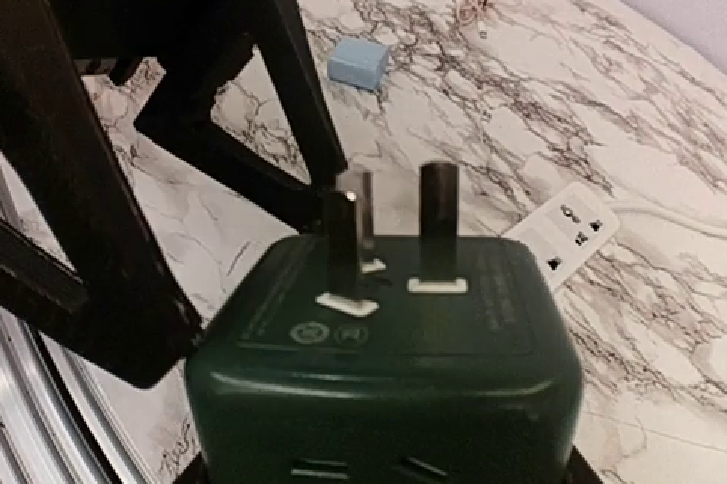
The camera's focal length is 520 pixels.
If a person looks straight into the lens, is the white power strip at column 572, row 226 on their left side relative to the dark green adapter?
yes
A laser rangefinder at the camera fires one pulse that strikes both the white power strip and the dark green adapter. Does the reflection off the white power strip come back later?
yes
Splitting the image down the middle and listing items per half, on which half's list, right or left, does the white power strip appear?
right
To get the white power strip sharp after focusing on the dark green adapter, would the focus have to move closer in?
no
